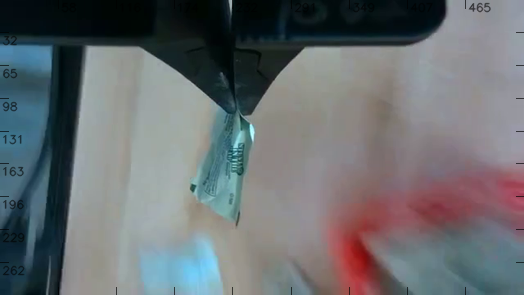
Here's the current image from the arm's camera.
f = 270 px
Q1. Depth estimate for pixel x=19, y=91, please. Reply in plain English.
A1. Somewhere near 0.207 metres.

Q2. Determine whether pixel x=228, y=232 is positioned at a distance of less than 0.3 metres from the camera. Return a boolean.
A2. True

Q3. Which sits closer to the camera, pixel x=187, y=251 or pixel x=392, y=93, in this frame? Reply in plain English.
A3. That's pixel x=392, y=93.

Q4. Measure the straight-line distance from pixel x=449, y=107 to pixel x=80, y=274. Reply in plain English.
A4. 0.283 metres or so.

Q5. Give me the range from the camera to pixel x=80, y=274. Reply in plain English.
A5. 0.207 metres.

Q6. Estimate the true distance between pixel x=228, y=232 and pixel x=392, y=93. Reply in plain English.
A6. 0.135 metres or so.

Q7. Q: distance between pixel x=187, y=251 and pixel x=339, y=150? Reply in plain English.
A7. Roughly 0.124 metres.

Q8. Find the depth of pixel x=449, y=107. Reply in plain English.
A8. Roughly 0.147 metres from the viewpoint.

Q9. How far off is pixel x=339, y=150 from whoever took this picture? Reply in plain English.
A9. The depth is 0.161 metres.

